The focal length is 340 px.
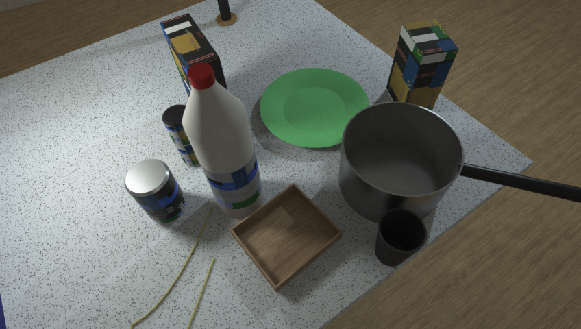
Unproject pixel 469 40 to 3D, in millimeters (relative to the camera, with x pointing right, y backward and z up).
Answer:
(1153, -2196, 800)

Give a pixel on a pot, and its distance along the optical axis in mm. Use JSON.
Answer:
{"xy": [414, 162], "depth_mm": 685}

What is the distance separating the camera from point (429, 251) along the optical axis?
1.429m

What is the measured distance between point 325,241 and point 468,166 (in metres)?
0.266

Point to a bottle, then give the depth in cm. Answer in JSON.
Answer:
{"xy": [223, 143], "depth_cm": 45.0}

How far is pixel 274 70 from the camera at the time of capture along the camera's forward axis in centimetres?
86.2

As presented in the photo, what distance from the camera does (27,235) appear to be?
0.632 meters

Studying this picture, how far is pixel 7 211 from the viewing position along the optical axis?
2.173 ft

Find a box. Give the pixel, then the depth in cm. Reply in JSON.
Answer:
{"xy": [421, 64], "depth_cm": 63.0}

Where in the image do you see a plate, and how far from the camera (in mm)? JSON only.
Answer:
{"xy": [312, 106], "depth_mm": 782}

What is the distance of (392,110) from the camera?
2.113ft

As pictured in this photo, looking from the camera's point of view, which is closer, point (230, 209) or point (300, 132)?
point (230, 209)

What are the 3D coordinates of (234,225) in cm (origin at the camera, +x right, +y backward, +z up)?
(-10.3, -62.8, -11.1)

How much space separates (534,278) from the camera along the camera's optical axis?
1351 mm

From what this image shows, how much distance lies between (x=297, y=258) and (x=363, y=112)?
0.287m

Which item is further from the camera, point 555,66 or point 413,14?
point 413,14

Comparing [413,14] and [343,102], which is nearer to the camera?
[343,102]

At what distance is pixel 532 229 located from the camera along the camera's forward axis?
4.810 ft

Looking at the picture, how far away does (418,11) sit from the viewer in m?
2.396

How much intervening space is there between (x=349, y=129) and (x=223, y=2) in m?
0.572

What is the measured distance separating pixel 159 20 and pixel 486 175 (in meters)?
0.945
